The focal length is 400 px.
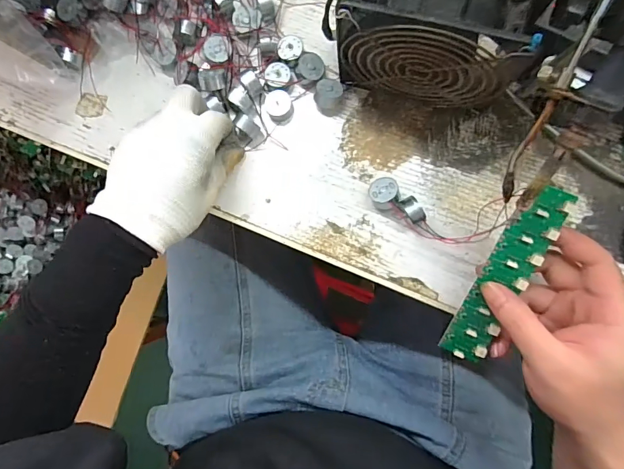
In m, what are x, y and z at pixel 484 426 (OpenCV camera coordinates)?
(0.180, 0.202, 0.440)

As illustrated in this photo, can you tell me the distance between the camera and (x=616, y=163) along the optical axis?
1.086 feet

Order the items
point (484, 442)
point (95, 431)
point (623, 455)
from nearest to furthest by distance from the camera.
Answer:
point (623, 455) → point (95, 431) → point (484, 442)

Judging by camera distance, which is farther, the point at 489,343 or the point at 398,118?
the point at 398,118

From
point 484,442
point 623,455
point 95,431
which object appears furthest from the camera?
point 484,442

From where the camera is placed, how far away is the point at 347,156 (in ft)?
1.150

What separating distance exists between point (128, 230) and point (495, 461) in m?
0.431

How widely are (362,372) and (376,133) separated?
0.874 ft

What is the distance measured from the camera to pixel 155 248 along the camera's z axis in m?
0.283

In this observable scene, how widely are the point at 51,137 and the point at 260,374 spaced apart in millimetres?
327

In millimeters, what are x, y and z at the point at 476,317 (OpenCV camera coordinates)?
(120, 61, 304)

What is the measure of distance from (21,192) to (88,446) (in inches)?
17.09

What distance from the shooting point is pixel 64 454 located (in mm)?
284

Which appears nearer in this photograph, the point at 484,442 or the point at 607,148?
the point at 607,148

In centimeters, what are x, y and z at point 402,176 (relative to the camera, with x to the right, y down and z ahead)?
(7.6, -5.0, 34.6)

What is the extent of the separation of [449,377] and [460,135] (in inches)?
10.10

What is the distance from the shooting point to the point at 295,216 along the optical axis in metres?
0.350

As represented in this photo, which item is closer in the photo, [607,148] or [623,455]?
[623,455]

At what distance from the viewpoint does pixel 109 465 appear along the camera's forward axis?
296 mm

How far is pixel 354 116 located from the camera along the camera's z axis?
35.1 cm

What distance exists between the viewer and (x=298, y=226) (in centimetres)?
35.0

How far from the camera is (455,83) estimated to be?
0.292 metres

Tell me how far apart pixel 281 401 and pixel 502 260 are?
0.866 feet
